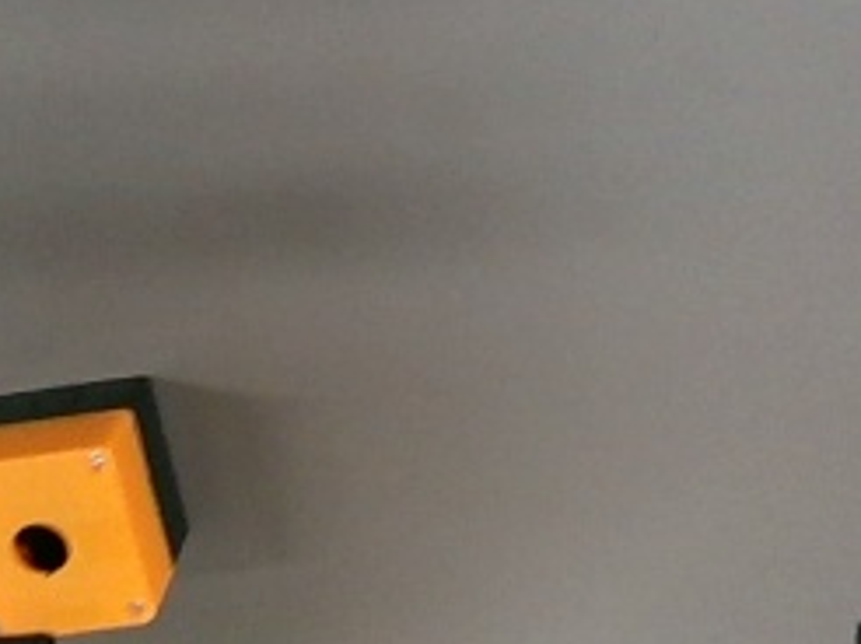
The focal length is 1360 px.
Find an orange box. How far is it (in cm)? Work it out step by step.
Position in the image: (54, 495)
Endpoints: (39, 394), (73, 633)
Span in the image = √((73 − 39)² + (633 − 394)²) = 241 px
Real span ≈ 9.6 cm
Depth = focal length × real span ÷ span in the image = 1360 × 9.6 ÷ 241 = 54.2 cm
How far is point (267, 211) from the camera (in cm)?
54.5
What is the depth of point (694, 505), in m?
0.589
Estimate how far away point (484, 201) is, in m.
0.546
